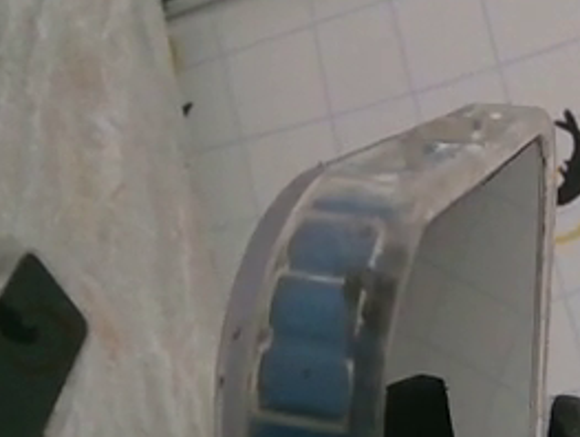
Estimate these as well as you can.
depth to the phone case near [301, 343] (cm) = 5.7
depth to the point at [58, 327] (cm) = 53.4
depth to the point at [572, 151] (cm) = 73.3
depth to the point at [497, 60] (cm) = 75.9
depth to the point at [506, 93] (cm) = 75.5
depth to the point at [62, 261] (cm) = 57.3
